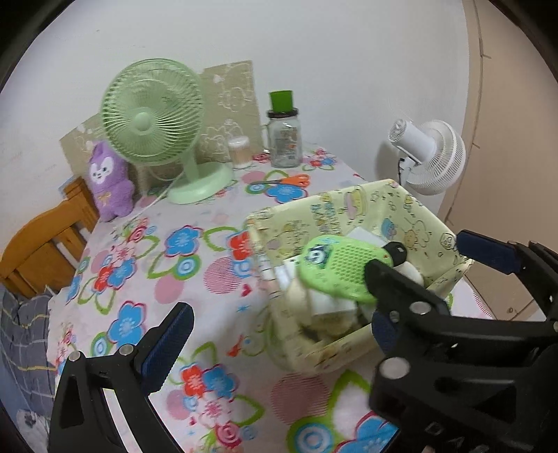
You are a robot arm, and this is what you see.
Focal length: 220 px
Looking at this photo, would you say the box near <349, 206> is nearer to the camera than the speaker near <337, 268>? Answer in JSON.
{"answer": false}
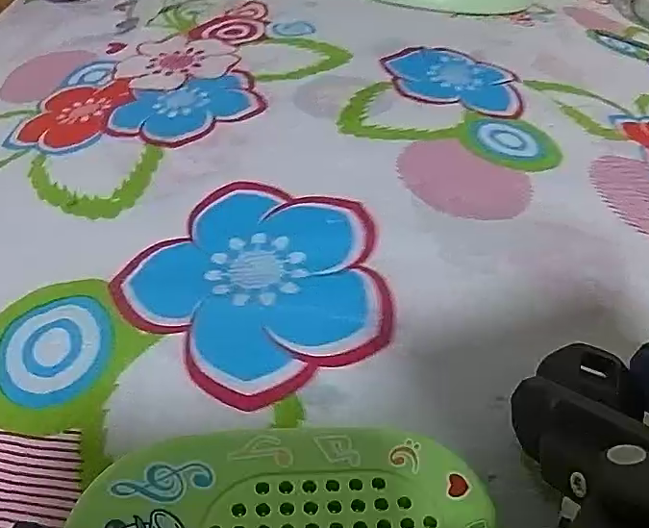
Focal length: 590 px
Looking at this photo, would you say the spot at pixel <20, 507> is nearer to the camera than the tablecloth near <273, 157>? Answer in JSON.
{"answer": true}
